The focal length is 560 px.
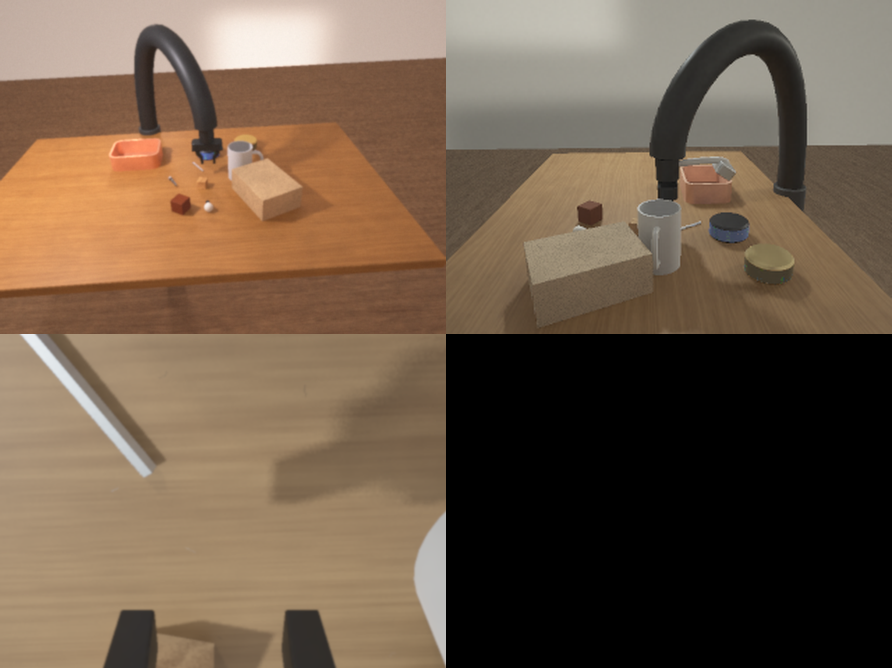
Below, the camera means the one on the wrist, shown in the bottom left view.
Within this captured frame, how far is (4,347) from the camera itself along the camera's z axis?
144 mm

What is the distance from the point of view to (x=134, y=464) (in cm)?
15.8

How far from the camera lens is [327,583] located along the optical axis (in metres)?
0.191

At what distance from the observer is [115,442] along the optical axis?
0.154m

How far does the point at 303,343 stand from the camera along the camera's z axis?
0.468 ft

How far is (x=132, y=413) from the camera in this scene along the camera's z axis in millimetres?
154

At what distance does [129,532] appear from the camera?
0.178 metres
